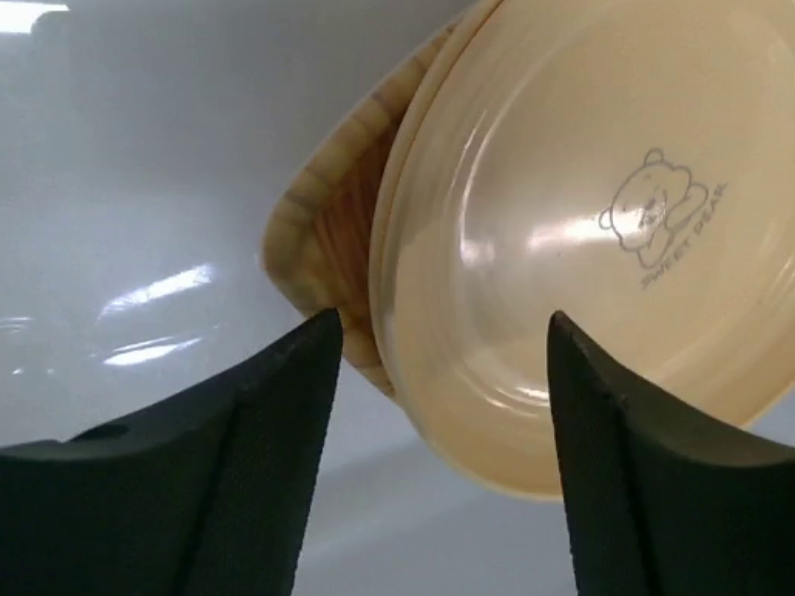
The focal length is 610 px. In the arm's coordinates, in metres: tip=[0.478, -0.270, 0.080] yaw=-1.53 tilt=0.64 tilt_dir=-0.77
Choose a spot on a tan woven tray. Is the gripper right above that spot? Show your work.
Tan woven tray: pixel (329, 233)
Where the gripper would land: (413, 290)
Error right in the picture ≈ -0.020 m
Error up in the picture ≈ 0.020 m
Picture right, in the arm's axes = (cos(yaw), sin(yaw)) = (cos(-1.53), sin(-1.53)) = (0.041, -0.999)
Picture up, in the arm's axes = (-sin(yaw), cos(yaw)) = (0.999, 0.041)
Move = error right * picture right + error up * picture up = -0.020 * (0.041, -0.999) + 0.020 * (0.999, 0.041) = (0.019, 0.021) m
Goal = tip + move = (0.478, -0.270) + (0.019, 0.021) = (0.497, -0.249) m
Length of the move = sqrt(0.019^2 + 0.021^2) = 0.028 m
Lined up (within 0.02 m)? 0.028 >= 0.02, so no
